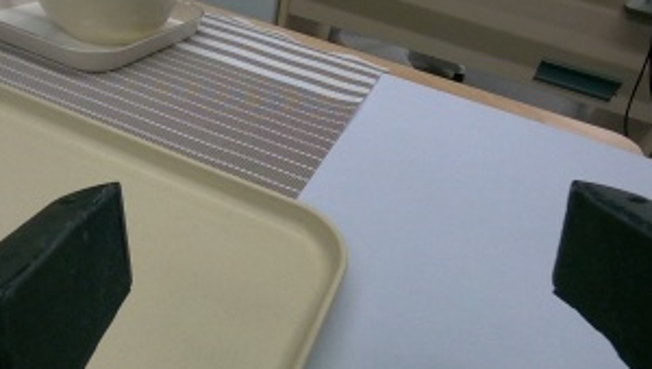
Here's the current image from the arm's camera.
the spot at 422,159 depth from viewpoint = 31.5 cm
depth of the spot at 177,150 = 26.6 cm
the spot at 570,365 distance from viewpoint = 20.3 cm
